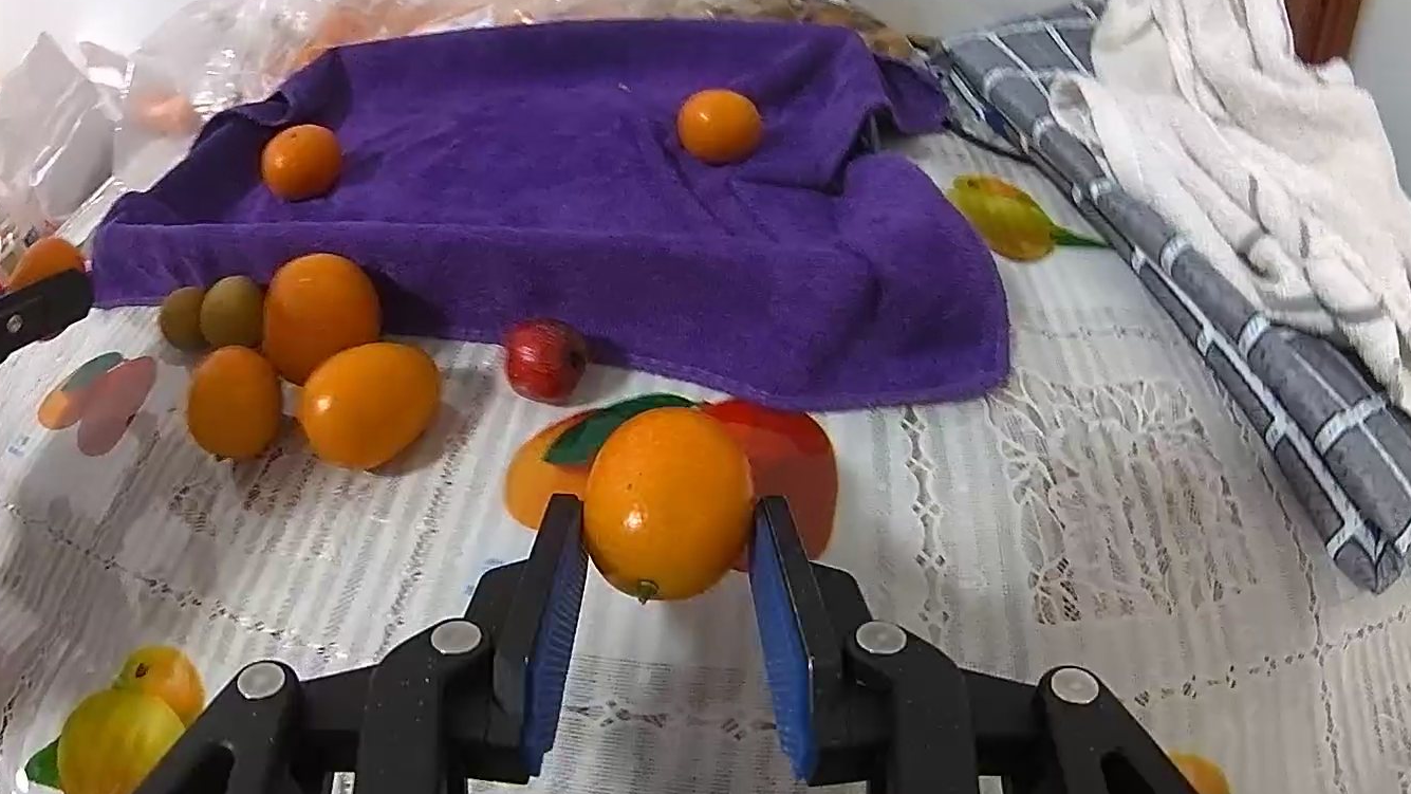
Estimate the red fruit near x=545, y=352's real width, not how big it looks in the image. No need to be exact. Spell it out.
two centimetres

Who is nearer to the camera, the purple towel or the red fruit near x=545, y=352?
the red fruit

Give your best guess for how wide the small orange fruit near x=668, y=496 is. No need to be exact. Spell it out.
three centimetres

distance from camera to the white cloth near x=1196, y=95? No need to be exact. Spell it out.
eighteen centimetres

